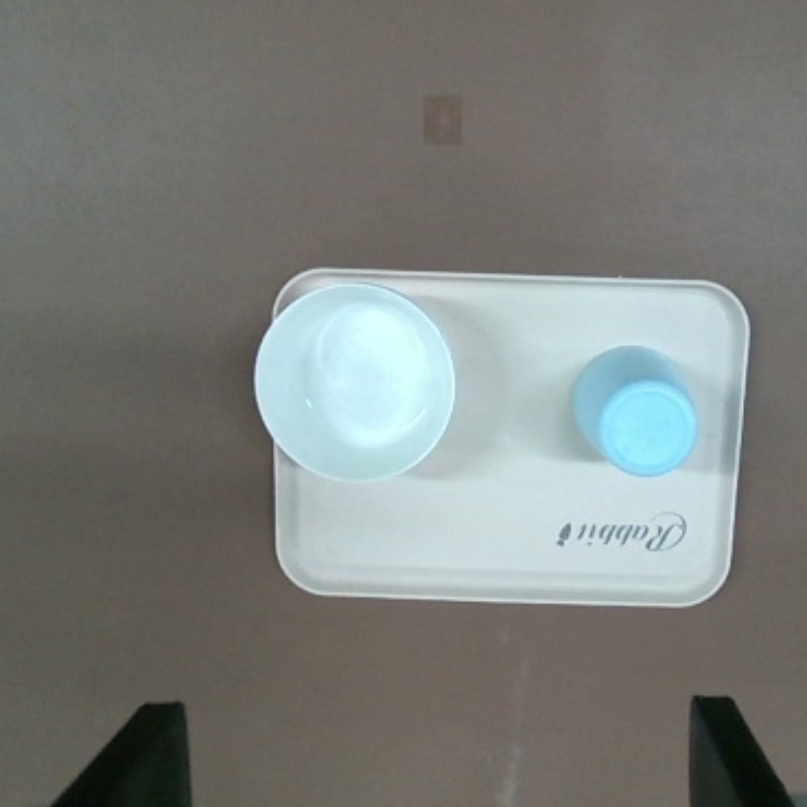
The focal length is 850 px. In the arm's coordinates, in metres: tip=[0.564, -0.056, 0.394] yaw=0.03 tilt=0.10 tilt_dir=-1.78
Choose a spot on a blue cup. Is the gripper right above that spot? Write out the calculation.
Blue cup: pixel (633, 407)
Spot straight below the gripper: (495, 376)
Offset right in the picture: about 0.078 m
Offset up in the picture: about -0.004 m
Picture right, in the arm's axes = (cos(yaw), sin(yaw)) = (cos(0.03), sin(0.03)) = (1.000, 0.030)
Picture up, in the arm's axes = (-sin(yaw), cos(yaw)) = (-0.030, 1.000)
Move = offset right * picture right + offset up * picture up = 0.078 * (1.000, 0.030) + (-0.004) * (-0.030, 1.000) = (0.078, -0.002) m
Goal = tip + move = (0.564, -0.056) + (0.078, -0.002) = (0.642, -0.058) m
Distance to move = sqrt(0.078^2 + (-0.002)^2) = 0.078 m
Lined up (within 0.02 m)? 0.078 >= 0.02, so no
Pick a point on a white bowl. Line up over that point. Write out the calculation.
White bowl: pixel (355, 375)
Spot straight below the gripper: (495, 376)
Offset right in the picture: about -0.089 m
Offset up in the picture: about 0.006 m
Picture right, in the arm's axes = (cos(yaw), sin(yaw)) = (cos(0.03), sin(0.03)) = (1.000, 0.030)
Picture up, in the arm's axes = (-sin(yaw), cos(yaw)) = (-0.030, 1.000)
Move = offset right * picture right + offset up * picture up = -0.089 * (1.000, 0.030) + 0.006 * (-0.030, 1.000) = (-0.089, 0.003) m
Goal = tip + move = (0.564, -0.056) + (-0.089, 0.003) = (0.475, -0.053) m
Distance to move = sqrt((-0.089)^2 + 0.003^2) = 0.089 m
Lined up already (within 0.02 m)? 0.089 >= 0.02, so no
